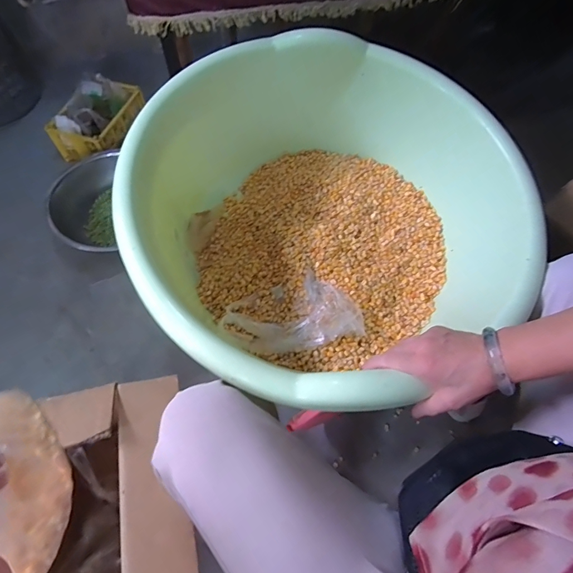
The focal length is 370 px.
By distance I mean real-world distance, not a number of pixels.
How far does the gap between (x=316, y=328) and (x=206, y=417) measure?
9.40 inches

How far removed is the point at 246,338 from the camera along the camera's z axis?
22.11 inches

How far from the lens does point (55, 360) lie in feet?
2.870

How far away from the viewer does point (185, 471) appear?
34.9cm

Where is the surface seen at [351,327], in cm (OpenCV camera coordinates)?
(10.1, 6.3, 57.8)

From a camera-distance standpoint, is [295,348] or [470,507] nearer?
[470,507]

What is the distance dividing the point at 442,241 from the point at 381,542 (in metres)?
0.493

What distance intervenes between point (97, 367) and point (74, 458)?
0.866 feet

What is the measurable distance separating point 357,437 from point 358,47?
0.757 meters

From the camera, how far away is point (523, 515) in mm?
209

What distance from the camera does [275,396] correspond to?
0.393 m

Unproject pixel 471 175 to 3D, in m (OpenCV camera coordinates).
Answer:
(0.303, -0.182, 0.605)

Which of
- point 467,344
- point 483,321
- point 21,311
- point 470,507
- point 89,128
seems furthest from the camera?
point 89,128

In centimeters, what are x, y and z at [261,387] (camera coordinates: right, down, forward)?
(-2.7, 10.7, 39.5)

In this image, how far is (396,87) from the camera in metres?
0.629

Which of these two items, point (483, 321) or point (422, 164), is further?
point (422, 164)

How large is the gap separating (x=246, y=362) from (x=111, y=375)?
589 millimetres

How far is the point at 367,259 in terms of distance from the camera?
67.4 centimetres

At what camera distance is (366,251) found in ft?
2.231

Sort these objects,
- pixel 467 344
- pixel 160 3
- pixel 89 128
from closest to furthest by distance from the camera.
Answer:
pixel 467 344
pixel 160 3
pixel 89 128

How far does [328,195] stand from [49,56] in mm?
1240

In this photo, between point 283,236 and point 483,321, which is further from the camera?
point 283,236

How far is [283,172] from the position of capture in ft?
2.401
